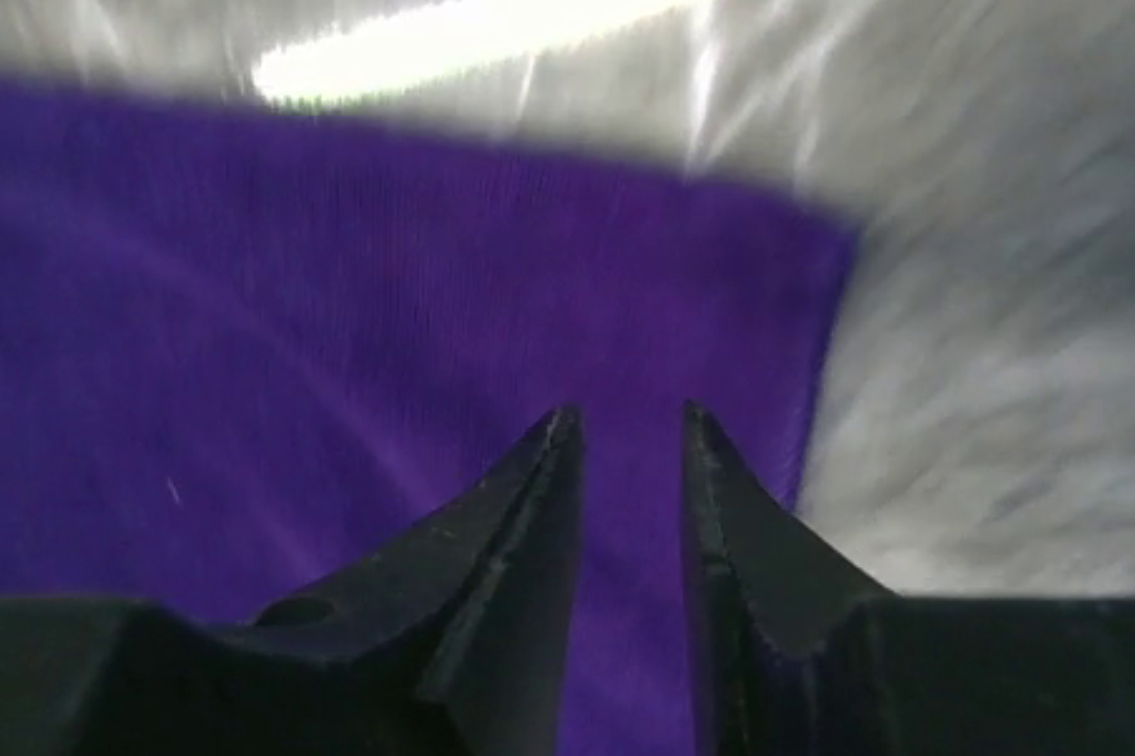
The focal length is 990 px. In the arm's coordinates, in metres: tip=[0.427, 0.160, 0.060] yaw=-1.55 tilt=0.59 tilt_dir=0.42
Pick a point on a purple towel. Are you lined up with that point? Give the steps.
Purple towel: pixel (172, 352)
Where the gripper would land: (694, 336)
Gap right in the picture: about -0.117 m
Gap up in the picture: about -0.014 m
Picture right, in the arm's axes = (cos(yaw), sin(yaw)) = (cos(-1.55), sin(-1.55)) = (0.021, -1.000)
Picture up, in the arm's axes = (-sin(yaw), cos(yaw)) = (1.000, 0.021)
Move = gap right * picture right + gap up * picture up = -0.117 * (0.021, -1.000) + (-0.014) * (1.000, 0.021) = (-0.016, 0.117) m
New position = tip + move = (0.427, 0.160) + (-0.016, 0.117) = (0.411, 0.277) m
Length of the move = sqrt((-0.016)^2 + 0.117^2) = 0.118 m
Lined up (within 0.02 m)? 0.118 >= 0.02, so no
